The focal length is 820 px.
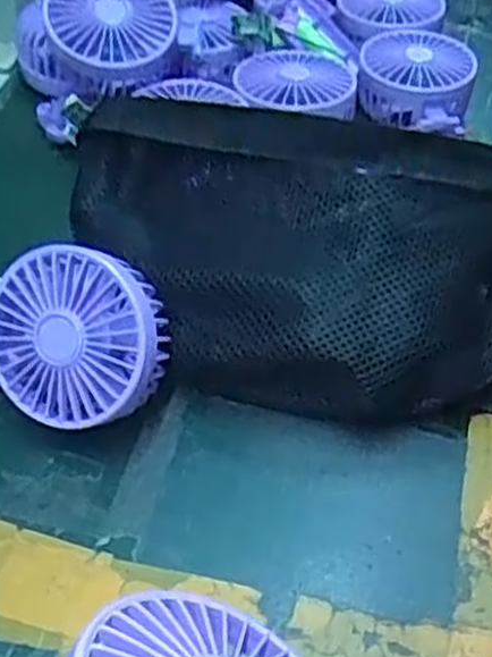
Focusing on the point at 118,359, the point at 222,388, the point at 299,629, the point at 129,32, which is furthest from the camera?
the point at 129,32

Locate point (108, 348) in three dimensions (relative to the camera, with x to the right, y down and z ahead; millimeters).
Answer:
(-66, 12, 409)

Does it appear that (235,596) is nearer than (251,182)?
Yes

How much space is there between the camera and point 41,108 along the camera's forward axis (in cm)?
65.2

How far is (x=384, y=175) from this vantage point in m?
0.45

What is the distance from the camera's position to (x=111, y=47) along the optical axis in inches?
24.17

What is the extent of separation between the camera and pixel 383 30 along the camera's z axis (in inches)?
27.11

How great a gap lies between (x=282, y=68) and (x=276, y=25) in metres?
0.06

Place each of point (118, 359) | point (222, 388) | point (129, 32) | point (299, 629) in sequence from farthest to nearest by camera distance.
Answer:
1. point (129, 32)
2. point (222, 388)
3. point (118, 359)
4. point (299, 629)

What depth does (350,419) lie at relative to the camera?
1.440 feet

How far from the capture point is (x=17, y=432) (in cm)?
44.2

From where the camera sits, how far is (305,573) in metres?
0.38

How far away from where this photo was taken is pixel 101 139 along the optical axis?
477 mm

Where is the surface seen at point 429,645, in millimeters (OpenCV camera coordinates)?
(83, 143, 348)

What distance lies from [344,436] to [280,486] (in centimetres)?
4.8

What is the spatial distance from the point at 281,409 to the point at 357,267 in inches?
3.40

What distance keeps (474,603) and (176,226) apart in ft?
0.83

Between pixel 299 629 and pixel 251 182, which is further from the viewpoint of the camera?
pixel 251 182

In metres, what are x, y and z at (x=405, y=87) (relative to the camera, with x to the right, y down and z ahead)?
(0.119, -0.172, 0.628)

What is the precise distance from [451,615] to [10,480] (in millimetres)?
230

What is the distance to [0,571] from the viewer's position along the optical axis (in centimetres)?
38.3

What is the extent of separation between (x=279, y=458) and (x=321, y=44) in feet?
1.23
